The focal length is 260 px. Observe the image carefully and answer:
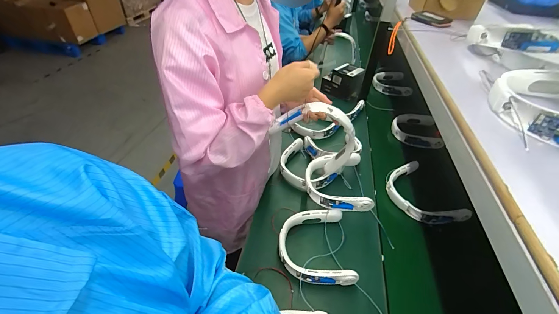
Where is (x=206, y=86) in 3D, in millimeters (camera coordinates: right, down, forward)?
(-137, -134, 489)

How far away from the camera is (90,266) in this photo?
0.178m

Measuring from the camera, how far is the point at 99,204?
0.196 metres

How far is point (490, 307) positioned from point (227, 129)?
31.50 inches

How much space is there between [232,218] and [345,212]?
371 millimetres

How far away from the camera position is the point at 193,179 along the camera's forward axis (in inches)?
28.36

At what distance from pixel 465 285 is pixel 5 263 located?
94.1 cm

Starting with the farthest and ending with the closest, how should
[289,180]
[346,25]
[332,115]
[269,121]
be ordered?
[346,25], [289,180], [332,115], [269,121]

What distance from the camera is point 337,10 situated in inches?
54.75

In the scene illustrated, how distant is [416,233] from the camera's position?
0.854 m

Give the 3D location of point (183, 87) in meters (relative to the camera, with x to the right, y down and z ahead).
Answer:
(-0.170, -0.123, 0.461)

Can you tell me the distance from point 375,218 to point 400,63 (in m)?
1.078

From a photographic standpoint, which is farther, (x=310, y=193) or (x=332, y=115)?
(x=310, y=193)

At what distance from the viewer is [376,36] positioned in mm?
1153

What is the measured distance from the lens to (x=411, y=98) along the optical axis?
1.447m

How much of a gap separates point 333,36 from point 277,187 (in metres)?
1.095

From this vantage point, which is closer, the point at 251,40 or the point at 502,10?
the point at 251,40

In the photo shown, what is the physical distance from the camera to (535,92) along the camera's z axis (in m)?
0.505

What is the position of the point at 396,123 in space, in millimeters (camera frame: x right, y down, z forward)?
(553, -159, 1230)

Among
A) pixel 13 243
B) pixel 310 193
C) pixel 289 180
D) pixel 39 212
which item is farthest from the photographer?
pixel 289 180

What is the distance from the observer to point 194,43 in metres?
0.444

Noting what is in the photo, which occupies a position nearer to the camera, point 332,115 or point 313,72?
point 313,72

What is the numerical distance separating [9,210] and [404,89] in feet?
5.236
